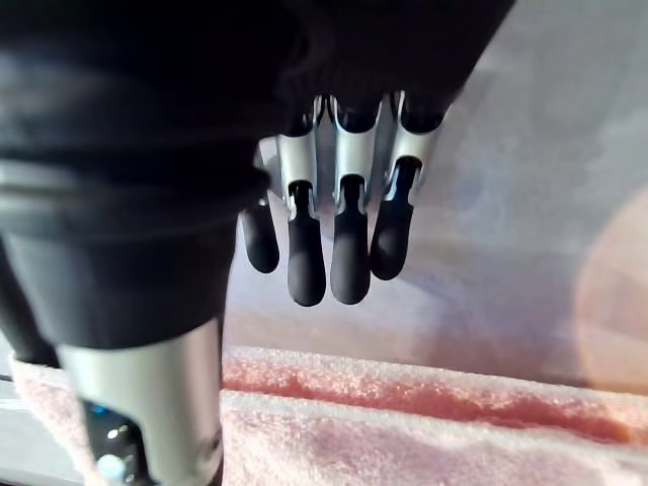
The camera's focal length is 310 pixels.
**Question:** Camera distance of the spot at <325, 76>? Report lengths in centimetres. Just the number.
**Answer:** 6.1

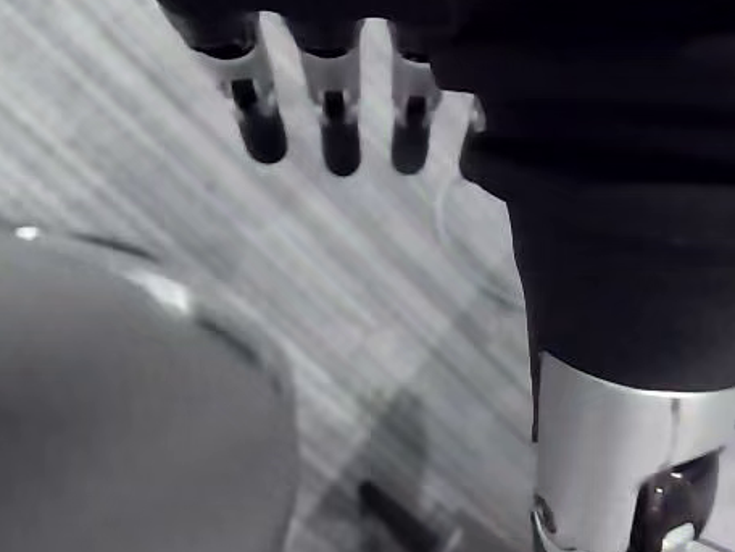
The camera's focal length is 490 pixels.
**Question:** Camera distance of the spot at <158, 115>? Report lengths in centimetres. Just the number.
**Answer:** 60.7

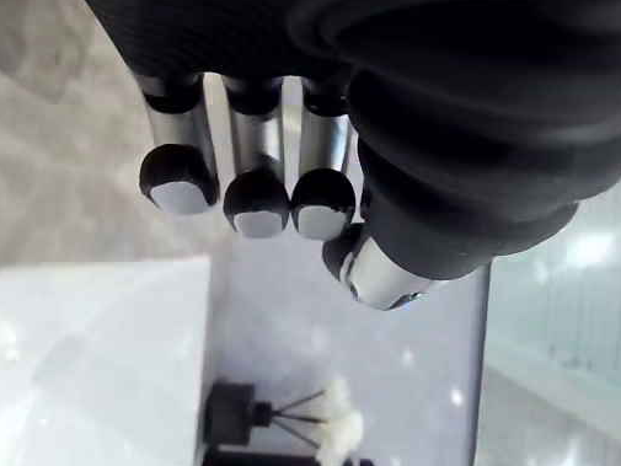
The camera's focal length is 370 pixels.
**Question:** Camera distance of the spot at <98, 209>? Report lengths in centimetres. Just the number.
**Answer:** 18.8

